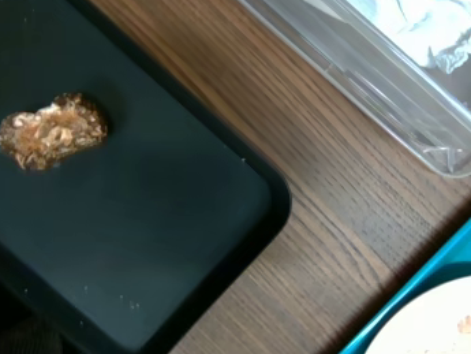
Sweeping left in the camera image, does the gripper travel toward or away from the brown food scrap seen at <43, 135>? toward
Which way should the black tray seen at <103, 245> slide to get closer to the centre of the photo, left or right? right
